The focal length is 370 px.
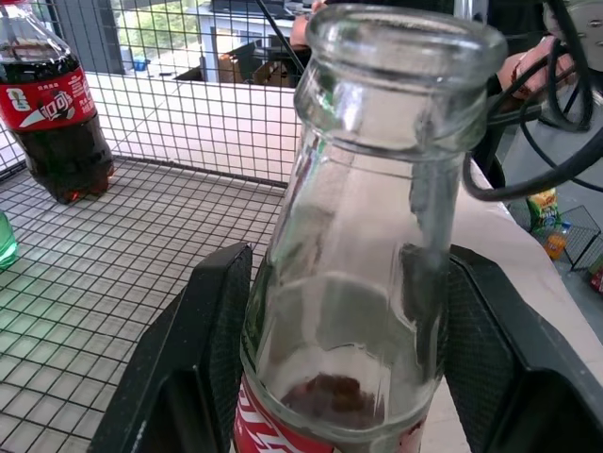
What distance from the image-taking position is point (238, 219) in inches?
11.64

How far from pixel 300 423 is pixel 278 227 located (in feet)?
0.136

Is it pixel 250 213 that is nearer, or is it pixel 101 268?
pixel 101 268

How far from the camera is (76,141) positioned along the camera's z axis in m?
0.283

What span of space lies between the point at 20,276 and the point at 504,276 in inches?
10.99

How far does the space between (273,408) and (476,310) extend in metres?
0.047

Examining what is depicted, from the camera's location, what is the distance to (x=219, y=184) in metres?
0.338

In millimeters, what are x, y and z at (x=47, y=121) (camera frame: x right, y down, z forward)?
(-180, -77, 261)

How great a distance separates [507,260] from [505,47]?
0.248m

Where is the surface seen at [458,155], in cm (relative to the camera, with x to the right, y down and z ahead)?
(3.0, -1.4, 7.1)

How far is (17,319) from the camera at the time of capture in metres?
0.213

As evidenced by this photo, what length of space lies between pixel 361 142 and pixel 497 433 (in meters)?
0.057

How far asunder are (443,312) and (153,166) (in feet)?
1.119

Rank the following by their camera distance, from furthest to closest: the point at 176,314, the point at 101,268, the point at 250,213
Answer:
the point at 250,213 > the point at 101,268 > the point at 176,314

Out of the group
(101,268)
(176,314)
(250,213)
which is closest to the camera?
(176,314)

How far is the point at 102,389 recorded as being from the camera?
18.1cm

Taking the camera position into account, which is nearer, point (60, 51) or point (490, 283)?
point (490, 283)

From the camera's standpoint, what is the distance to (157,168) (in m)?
0.357

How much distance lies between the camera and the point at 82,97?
0.896ft

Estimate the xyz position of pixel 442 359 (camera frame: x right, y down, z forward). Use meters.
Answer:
(0.030, 0.028, 0.079)

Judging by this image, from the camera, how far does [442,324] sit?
0.251ft

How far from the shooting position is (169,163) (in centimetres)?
36.1

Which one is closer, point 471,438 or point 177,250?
point 471,438
